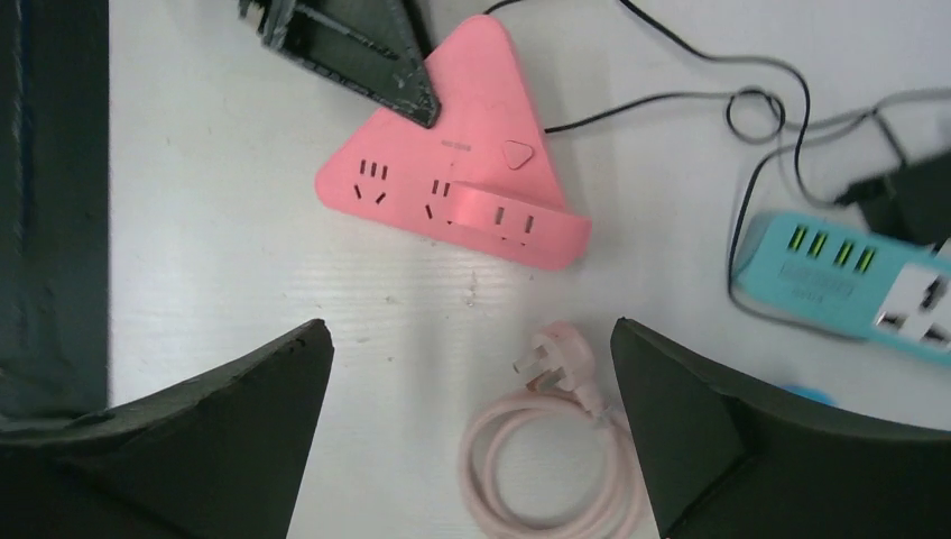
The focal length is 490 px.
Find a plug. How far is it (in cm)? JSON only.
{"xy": [560, 356], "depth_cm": 25.9}
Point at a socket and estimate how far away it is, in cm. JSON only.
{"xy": [453, 182], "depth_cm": 25.5}
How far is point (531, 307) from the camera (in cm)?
28.9
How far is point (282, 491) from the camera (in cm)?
11.2
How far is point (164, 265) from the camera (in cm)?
30.9
